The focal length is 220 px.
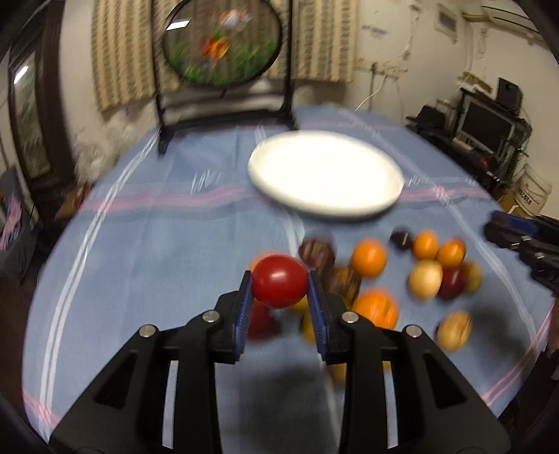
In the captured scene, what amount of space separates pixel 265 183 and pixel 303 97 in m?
1.055

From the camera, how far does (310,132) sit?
0.523 m

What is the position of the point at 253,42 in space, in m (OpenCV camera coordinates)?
(-0.064, -0.438, 0.388)

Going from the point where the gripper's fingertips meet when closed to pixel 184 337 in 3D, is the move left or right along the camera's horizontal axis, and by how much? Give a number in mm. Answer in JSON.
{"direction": "left", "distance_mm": 32}

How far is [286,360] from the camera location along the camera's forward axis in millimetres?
154

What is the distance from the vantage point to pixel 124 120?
940mm

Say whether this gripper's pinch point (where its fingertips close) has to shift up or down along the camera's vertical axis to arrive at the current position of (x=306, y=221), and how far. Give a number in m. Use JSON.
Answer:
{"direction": "up", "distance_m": 0.034}

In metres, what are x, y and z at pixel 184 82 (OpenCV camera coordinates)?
(-0.235, -0.345, 0.411)

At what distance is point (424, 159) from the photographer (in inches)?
17.04

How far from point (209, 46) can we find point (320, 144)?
0.367 m

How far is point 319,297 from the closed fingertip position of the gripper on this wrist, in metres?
0.045

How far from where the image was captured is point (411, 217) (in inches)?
11.37

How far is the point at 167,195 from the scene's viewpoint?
314mm

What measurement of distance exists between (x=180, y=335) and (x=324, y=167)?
0.369 meters

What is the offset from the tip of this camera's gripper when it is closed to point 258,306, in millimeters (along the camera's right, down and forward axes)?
(-16, 32, 30)

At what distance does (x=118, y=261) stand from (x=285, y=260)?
237 millimetres

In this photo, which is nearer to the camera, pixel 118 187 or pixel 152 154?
pixel 118 187

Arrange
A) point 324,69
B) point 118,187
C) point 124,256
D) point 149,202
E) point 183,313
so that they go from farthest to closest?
point 324,69 > point 118,187 > point 149,202 > point 124,256 > point 183,313

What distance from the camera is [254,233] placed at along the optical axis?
0.261 m

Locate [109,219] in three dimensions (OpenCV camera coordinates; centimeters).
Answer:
(-27.2, -0.3, 26.5)

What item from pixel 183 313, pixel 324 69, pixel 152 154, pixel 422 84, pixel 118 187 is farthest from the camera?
pixel 422 84

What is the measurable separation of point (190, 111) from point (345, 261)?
3.884 feet

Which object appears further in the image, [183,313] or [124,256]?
[124,256]

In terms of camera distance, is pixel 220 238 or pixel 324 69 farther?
pixel 324 69

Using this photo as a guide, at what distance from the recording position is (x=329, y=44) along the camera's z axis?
2.580ft

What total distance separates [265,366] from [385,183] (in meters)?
0.327

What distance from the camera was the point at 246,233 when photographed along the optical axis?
0.261 meters
